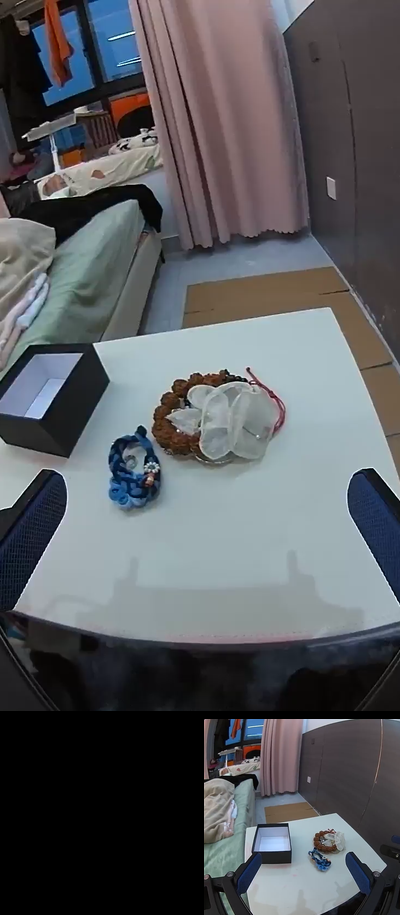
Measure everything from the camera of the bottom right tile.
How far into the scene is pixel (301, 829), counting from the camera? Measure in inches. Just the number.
15.5
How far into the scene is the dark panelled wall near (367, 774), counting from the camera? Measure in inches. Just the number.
22.9
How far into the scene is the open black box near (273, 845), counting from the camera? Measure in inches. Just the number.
12.3
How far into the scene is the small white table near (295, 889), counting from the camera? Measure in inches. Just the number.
7.9
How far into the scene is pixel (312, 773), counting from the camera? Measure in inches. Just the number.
52.8
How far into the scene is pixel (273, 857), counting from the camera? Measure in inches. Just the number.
9.3
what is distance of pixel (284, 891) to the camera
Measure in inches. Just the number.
7.5
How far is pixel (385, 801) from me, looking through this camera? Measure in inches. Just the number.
19.1
